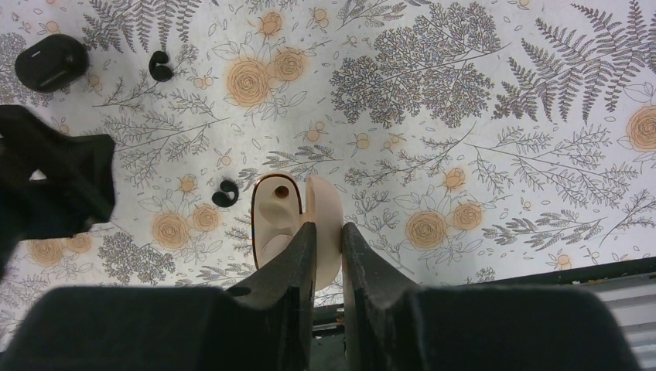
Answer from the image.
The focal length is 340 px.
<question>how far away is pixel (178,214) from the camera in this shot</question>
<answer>Around 34.3cm</answer>
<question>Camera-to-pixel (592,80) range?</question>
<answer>Around 29.0cm</answer>
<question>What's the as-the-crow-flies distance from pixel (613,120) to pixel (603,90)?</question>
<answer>Around 2.9cm</answer>
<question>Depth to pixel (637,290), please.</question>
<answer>Around 32.3cm</answer>
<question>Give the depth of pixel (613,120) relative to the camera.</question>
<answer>Around 29.5cm</answer>
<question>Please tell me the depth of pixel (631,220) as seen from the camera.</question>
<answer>Around 31.0cm</answer>
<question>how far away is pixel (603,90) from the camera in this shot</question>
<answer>Around 29.1cm</answer>
